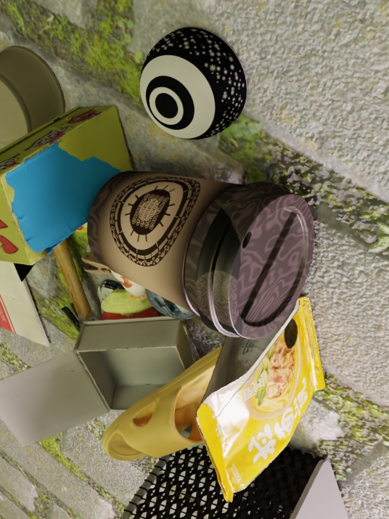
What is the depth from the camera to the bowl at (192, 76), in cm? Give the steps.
Opposite edges: (192, 27), (192, 139)
Real span parallel to the image plane: about 12.0 cm
Apparent span = 139 - 27 = 112 px
Focal length: about 670 px
Depth = focal length * real span / apparent span = 670 * 12.0 / 112 = 71.8 cm
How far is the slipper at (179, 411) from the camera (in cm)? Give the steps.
Opposite edges: (132, 416), (196, 416)
Real span parallel to the image plane: about 10.5 cm
Apparent span = 196 - 132 = 64 px
Depth = focal length * real span / apparent span = 670 * 10.5 / 64 = 109.9 cm
